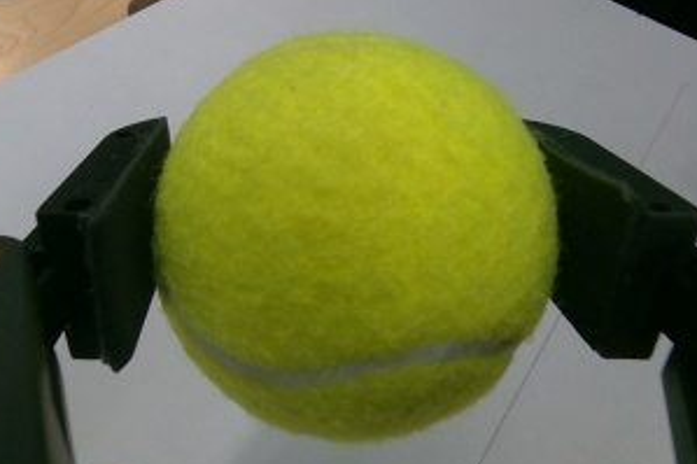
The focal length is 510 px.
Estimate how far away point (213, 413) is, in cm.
19.1
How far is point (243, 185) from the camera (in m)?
0.074
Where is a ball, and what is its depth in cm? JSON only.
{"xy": [355, 234], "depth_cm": 7.0}
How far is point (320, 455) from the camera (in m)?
0.187
